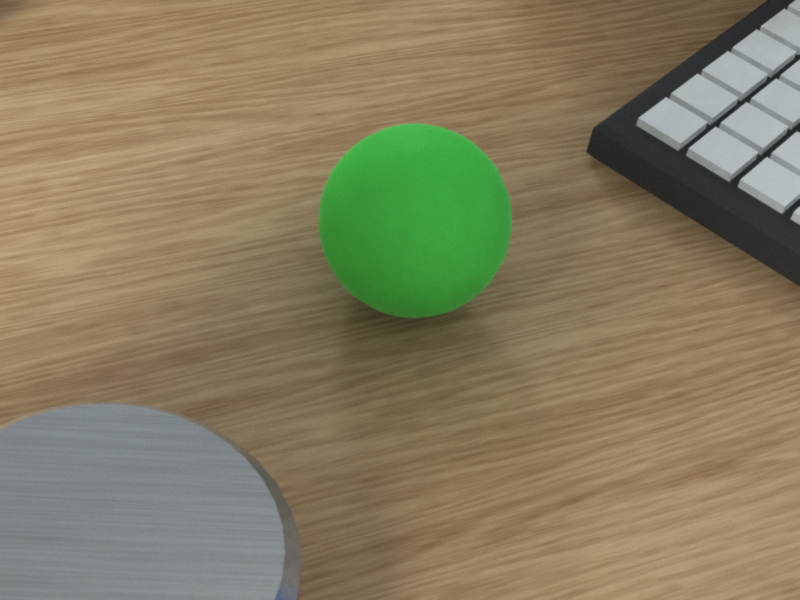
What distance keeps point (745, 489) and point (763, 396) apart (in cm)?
3.5

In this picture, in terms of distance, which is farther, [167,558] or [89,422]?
[89,422]

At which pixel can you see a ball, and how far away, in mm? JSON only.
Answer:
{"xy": [415, 220], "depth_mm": 399}

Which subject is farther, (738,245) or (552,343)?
(738,245)

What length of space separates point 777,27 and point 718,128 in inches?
2.60

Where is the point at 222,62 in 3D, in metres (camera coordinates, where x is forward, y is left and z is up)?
(0.505, 0.057, 0.077)

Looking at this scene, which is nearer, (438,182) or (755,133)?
(438,182)

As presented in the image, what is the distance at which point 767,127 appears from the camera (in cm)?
49.3

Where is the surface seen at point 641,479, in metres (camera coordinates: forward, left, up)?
(0.407, -0.063, -0.047)

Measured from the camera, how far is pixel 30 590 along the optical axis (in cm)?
31.9

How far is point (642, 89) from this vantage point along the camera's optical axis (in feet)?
1.73

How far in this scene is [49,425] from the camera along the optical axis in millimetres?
349

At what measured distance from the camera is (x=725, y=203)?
47.0cm

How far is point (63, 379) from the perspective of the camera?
0.40 m

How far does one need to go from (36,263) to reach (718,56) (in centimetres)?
23.7

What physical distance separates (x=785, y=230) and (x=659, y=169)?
0.04 metres

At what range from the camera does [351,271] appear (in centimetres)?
41.1

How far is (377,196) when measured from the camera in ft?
1.32
